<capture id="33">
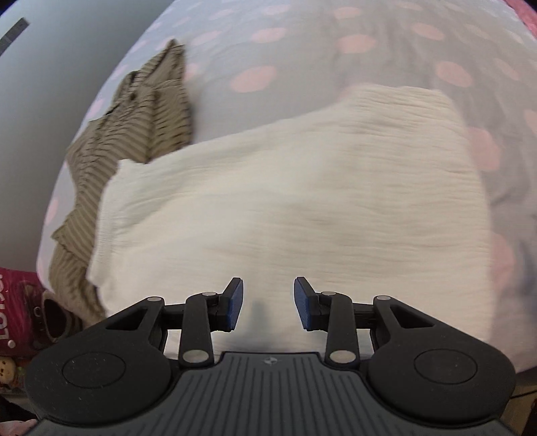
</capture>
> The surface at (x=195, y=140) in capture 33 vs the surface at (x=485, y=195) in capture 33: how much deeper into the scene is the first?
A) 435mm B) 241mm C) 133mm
C)
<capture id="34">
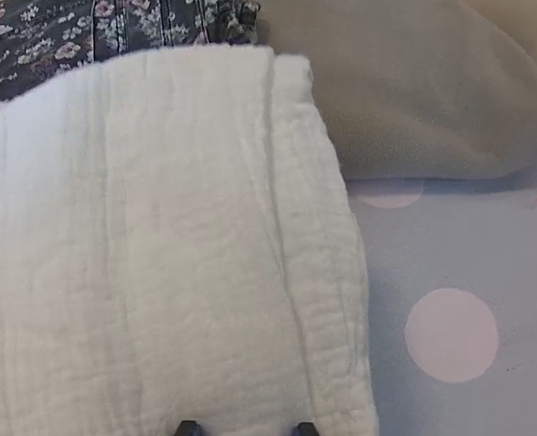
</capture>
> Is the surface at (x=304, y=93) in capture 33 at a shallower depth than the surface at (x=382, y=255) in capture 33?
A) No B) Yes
A)
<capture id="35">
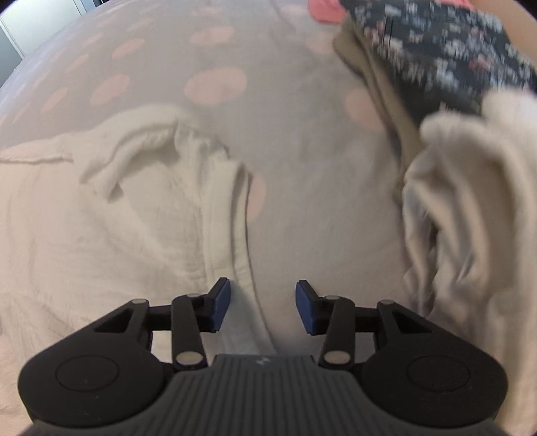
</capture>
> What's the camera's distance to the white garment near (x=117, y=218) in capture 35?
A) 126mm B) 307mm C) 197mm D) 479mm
C)
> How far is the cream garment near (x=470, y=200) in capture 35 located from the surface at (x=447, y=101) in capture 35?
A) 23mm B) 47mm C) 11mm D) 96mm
D)
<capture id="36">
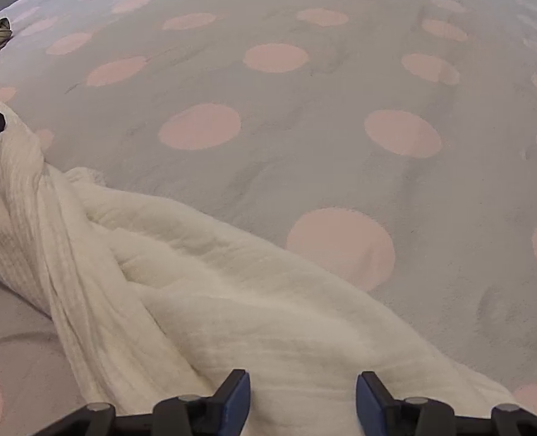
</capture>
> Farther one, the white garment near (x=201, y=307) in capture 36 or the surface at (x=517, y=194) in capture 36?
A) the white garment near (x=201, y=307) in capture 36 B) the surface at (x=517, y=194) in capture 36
B)
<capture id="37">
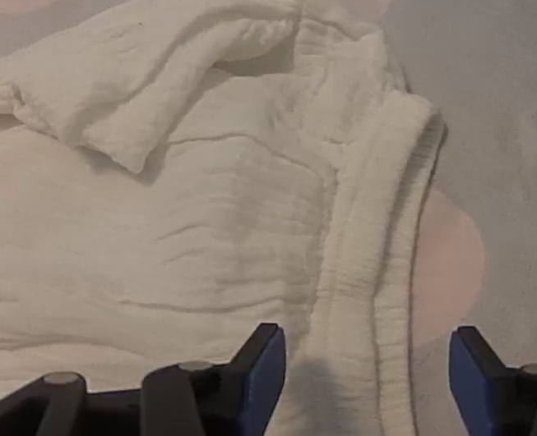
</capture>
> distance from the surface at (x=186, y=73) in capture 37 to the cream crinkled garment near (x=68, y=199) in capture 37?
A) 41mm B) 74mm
B)
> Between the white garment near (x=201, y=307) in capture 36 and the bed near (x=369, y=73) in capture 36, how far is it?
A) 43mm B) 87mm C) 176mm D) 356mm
D)
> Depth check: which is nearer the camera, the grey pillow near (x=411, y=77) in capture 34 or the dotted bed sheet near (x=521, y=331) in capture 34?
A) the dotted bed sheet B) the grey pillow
A)
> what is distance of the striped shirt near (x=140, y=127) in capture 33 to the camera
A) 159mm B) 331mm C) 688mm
B)
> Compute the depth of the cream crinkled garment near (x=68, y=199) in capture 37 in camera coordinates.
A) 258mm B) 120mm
A)
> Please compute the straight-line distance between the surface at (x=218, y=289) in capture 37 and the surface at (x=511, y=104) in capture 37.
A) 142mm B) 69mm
A)
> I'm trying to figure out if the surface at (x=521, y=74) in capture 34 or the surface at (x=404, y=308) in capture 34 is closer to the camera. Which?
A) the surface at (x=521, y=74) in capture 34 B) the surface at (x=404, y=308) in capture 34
B)
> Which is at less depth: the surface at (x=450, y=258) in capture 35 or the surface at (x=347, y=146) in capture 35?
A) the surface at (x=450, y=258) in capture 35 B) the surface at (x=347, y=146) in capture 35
A)
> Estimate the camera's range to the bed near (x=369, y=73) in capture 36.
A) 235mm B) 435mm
B)
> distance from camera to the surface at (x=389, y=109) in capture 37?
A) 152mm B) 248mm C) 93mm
B)
